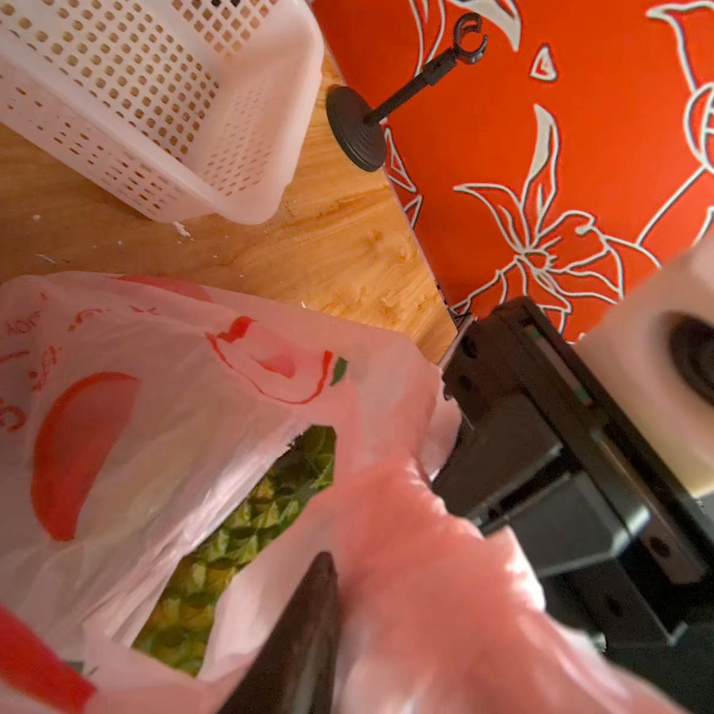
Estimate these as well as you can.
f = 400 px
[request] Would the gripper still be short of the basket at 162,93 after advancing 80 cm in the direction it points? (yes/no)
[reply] no
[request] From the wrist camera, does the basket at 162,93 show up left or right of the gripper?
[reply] left
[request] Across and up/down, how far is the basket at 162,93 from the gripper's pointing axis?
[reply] 20.9 cm left, then 11.5 cm up
